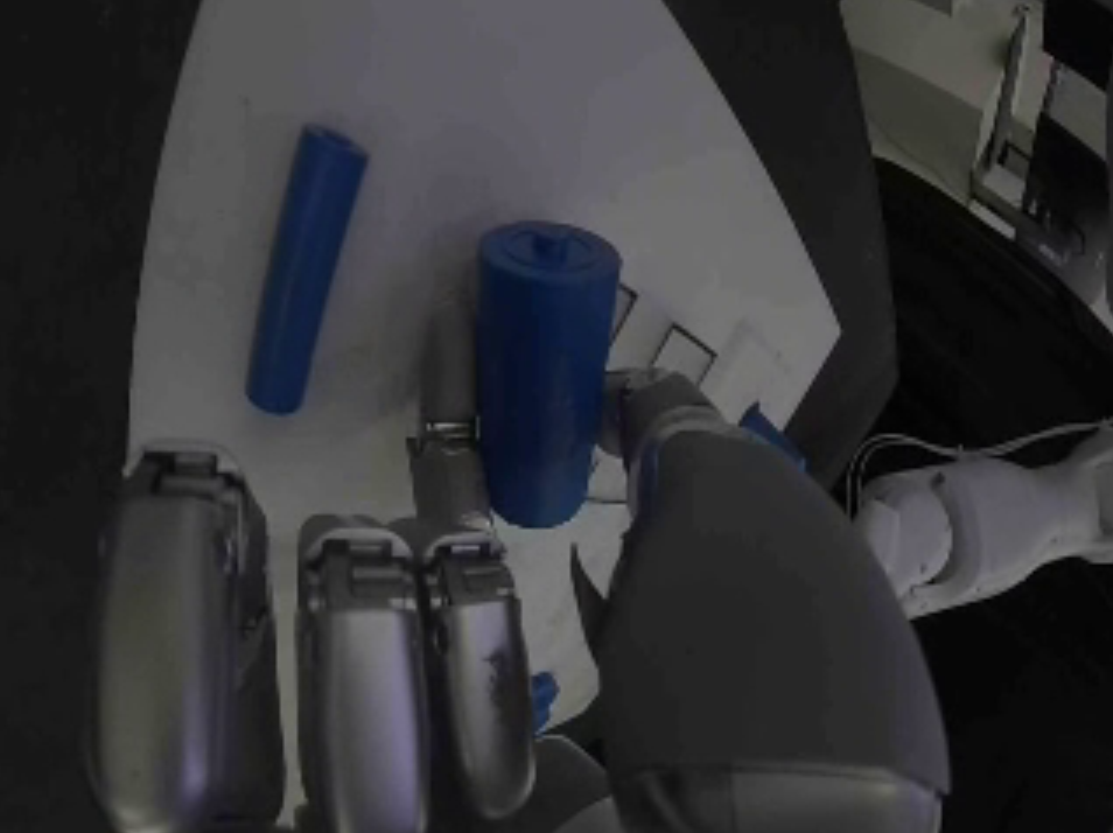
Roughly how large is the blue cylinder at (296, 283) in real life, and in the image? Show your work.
True size: about 5.0 cm
Opposite edges: (264, 406), (336, 136)
Size in pixels = sqrt((336 - 264)^2 + (406 - 136)^2) = 279 px
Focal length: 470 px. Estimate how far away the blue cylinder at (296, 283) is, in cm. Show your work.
Depth = focal length * true size / size in pixels = 470 * 5.0 / 279 = 8.4 cm
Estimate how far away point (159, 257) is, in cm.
7.8
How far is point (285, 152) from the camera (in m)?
0.08
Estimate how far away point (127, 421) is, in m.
0.09
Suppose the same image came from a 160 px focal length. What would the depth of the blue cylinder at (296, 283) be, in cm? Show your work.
Depth = focal length * true size / size in pixels = 160 * 5.0 / 279 = 2.9 cm
